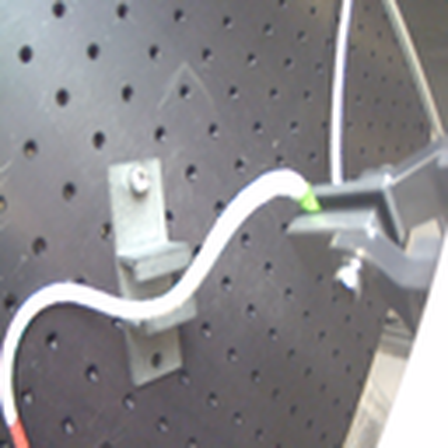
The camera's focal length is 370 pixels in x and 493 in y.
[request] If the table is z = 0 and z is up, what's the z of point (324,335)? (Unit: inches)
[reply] 0.0
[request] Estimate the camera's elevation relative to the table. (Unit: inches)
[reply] 7.1
